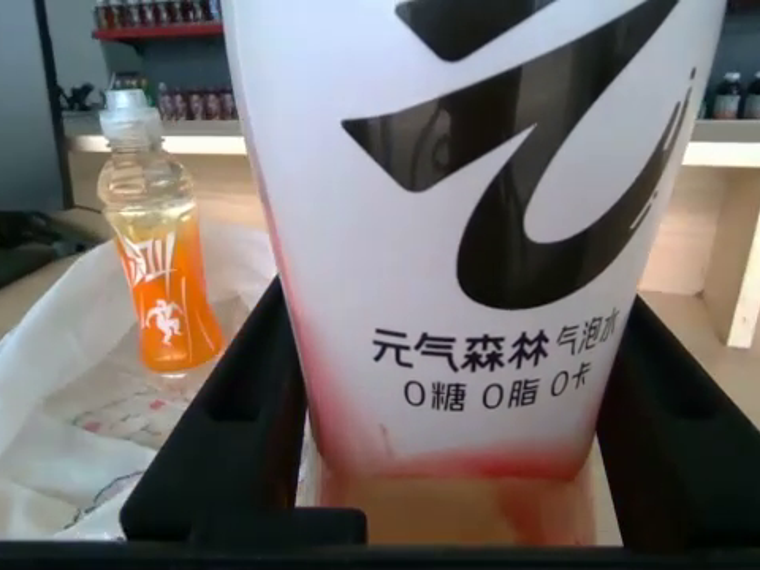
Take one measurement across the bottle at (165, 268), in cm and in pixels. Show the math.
True size ≈ 21.8 cm
Opposite edges: (119, 90), (191, 366)
Size in pixels = √((191 − 119)² + (366 − 90)²) = 285 px
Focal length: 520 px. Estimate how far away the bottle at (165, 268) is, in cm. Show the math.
Distance = focal length × true size ÷ size in pixels = 520 × 21.8 ÷ 285 = 39.8 cm
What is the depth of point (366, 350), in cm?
7.1
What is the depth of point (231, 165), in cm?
67.5
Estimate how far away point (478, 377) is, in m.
0.071
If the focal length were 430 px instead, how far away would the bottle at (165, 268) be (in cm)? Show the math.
Distance = focal length × true size ÷ size in pixels = 430 × 21.8 ÷ 285 = 32.9 cm
